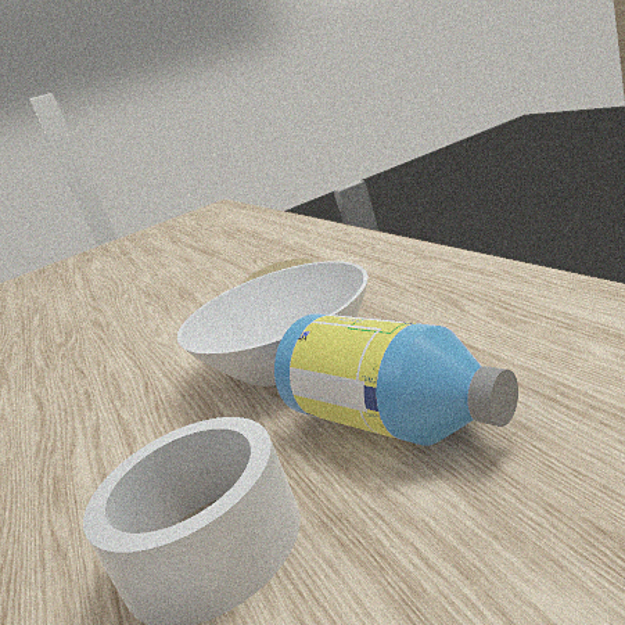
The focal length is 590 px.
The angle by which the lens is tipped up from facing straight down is 69°.
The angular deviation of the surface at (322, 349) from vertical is 54°.
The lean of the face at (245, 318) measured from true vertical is 35°.
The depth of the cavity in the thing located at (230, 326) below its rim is 49mm.
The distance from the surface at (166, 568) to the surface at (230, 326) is 290mm.
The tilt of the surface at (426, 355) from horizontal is 40°.
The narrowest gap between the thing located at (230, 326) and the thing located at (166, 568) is 77mm.
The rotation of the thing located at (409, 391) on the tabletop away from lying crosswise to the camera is 44°.
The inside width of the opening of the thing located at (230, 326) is 156mm.
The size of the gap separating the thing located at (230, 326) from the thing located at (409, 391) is 7mm.
